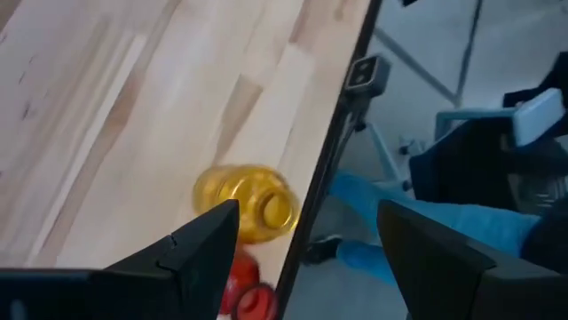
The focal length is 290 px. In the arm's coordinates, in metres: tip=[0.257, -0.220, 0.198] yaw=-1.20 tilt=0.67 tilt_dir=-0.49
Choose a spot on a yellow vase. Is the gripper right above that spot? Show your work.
Yellow vase: at (249, 183)
Where the gripper would land: (189, 193)
Error right in the image ≈ 0.026 m
Error up in the image ≈ 0.010 m
Image right, in the arm's axes = (cos(yaw), sin(yaw)) = (cos(-1.20), sin(-1.20)) = (0.362, -0.932)
Image up, in the arm's axes = (-sin(yaw), cos(yaw)) = (0.932, 0.362)
Move = error right × image right + error up × image up = 0.026 × (0.362, -0.932) + 0.010 × (0.932, 0.362) = (0.019, -0.021) m
New position = tip + move = (0.257, -0.220) + (0.019, -0.021) = (0.276, -0.241) m
Length of the move = √(0.019² + (-0.021)²) = 0.028 m
Lined up (within 0.02 m)? 0.028 ≥ 0.02, so no
